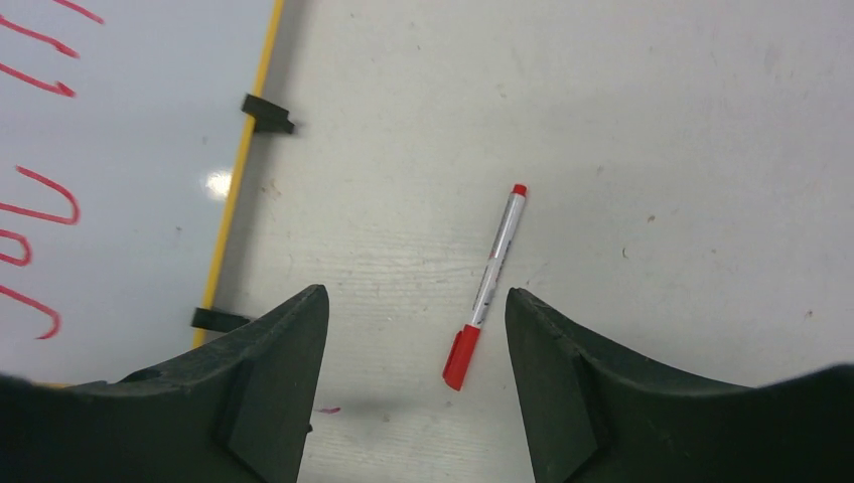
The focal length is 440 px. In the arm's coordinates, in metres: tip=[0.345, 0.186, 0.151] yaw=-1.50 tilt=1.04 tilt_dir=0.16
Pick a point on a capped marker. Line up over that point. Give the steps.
Capped marker: pixel (488, 287)
Where the gripper would land: (453, 302)
Offset right in the picture ≈ 0.024 m
Offset up in the picture ≈ 0.009 m
Picture right, in the arm's axes = (cos(yaw), sin(yaw)) = (cos(-1.50), sin(-1.50)) = (0.071, -0.997)
Picture up, in the arm's axes = (-sin(yaw), cos(yaw)) = (0.997, 0.071)
Move = offset right × picture right + offset up × picture up = 0.024 × (0.071, -0.997) + 0.009 × (0.997, 0.071) = (0.011, -0.023) m
Target = tip + move = (0.345, 0.186) + (0.011, -0.023) = (0.356, 0.163) m
Distance to move = √(0.011² + (-0.023)²) = 0.025 m
Already lined up (within 0.02 m)? 0.025 ≥ 0.02, so no
